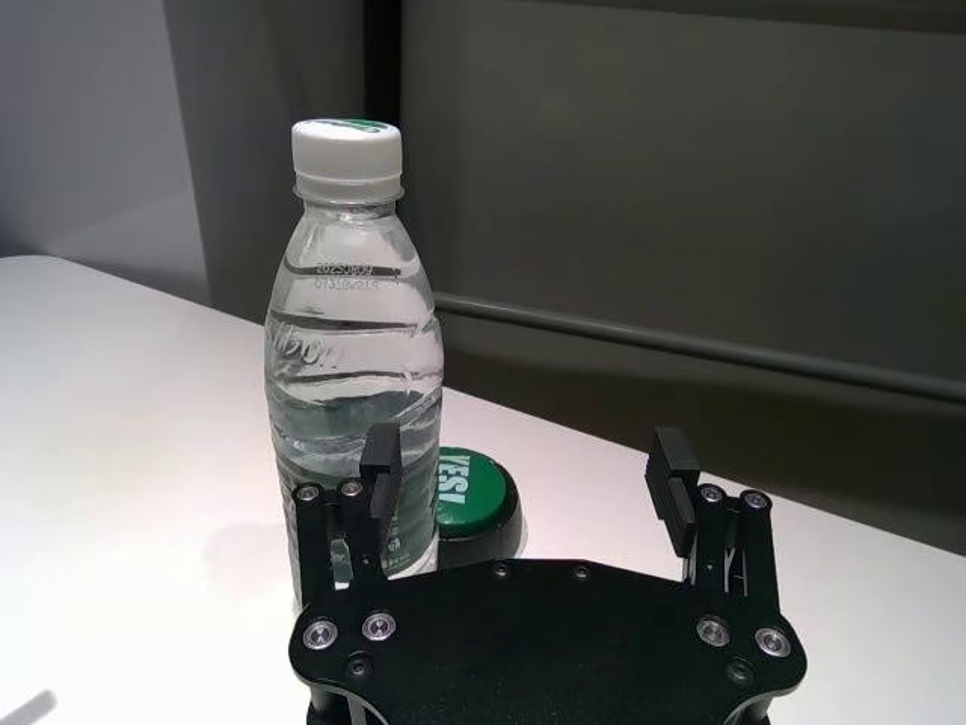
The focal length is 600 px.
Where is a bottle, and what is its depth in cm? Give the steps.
Location: (353, 343)
Edges: (264, 359), (443, 359)
Size in pixels = 443 − 264 = 179 px
Actual size ≈ 5.8 cm
Distance = focal length × actual size ÷ size in pixels = 600 × 5.8 ÷ 179 = 19.4 cm
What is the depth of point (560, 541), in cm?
35.0
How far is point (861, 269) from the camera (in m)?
0.756
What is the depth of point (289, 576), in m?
0.313
